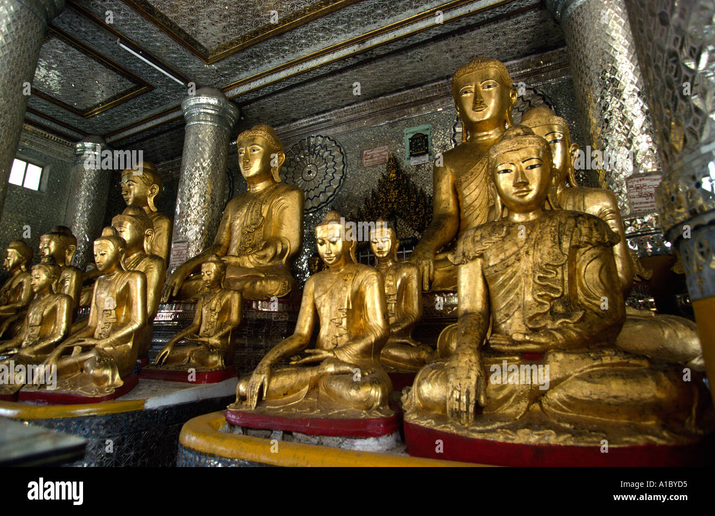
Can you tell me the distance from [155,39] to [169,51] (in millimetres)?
194

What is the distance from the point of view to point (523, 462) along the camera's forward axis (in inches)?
43.7

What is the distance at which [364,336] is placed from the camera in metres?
1.87

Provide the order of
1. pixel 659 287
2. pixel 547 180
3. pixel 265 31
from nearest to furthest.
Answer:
pixel 547 180 → pixel 659 287 → pixel 265 31

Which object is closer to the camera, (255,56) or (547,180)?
(547,180)

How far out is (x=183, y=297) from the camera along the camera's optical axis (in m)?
3.97

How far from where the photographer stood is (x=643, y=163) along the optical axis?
9.44 feet

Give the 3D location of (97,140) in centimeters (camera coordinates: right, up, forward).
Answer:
(-422, 191, 698)

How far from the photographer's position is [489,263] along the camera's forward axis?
1.62 meters

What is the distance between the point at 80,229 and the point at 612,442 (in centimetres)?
745

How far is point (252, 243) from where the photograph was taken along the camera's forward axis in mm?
4422

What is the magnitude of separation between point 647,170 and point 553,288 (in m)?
1.97

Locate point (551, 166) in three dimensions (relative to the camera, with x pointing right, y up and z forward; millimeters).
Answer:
(757, 356, 1684)

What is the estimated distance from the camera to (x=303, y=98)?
569 cm

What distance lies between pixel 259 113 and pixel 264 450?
5470 mm

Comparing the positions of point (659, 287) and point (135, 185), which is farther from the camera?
point (135, 185)

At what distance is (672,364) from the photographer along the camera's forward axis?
117 cm

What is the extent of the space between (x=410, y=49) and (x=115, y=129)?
4818 millimetres

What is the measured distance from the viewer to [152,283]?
2914 mm

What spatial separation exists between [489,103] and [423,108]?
2.22m

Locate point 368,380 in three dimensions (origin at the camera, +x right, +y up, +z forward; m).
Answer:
(0.04, -0.45, 1.58)
